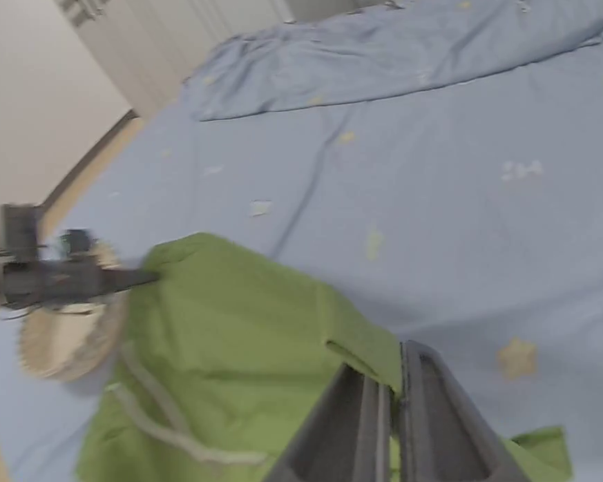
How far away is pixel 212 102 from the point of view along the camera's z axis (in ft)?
3.122

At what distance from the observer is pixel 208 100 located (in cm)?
97.0

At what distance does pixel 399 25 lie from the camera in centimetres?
65.7

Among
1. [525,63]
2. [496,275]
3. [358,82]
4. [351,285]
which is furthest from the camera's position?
[358,82]

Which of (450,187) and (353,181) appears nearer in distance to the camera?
(450,187)

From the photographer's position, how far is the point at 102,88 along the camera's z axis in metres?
3.021

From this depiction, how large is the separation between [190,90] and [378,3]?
1000 mm

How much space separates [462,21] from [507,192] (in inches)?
15.95

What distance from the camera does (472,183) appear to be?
1.312ft

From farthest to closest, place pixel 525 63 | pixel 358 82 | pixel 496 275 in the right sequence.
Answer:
1. pixel 358 82
2. pixel 525 63
3. pixel 496 275

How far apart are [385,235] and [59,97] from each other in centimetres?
356.6

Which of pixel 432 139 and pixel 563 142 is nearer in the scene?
pixel 563 142

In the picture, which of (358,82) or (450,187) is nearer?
(450,187)

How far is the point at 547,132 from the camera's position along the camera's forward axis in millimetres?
375

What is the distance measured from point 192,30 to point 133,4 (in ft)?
1.210

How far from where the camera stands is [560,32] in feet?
1.379

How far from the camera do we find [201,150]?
2.812 ft

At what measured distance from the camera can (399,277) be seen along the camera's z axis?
38.5 cm

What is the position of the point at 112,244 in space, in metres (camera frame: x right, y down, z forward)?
(-0.427, 0.021, 0.797)

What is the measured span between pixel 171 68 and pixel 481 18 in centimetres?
167.1

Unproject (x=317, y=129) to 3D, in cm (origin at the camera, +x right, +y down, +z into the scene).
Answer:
(2.6, -20.7, 65.3)

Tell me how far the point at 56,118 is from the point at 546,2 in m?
3.702

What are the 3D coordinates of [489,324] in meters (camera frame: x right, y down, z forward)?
(0.168, 0.084, 0.303)
